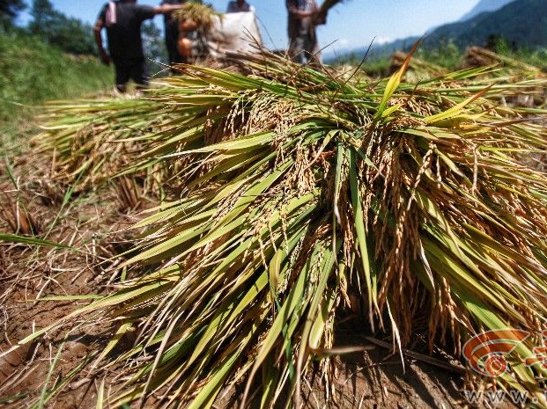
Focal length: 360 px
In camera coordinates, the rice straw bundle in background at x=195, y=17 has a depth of 453 cm.
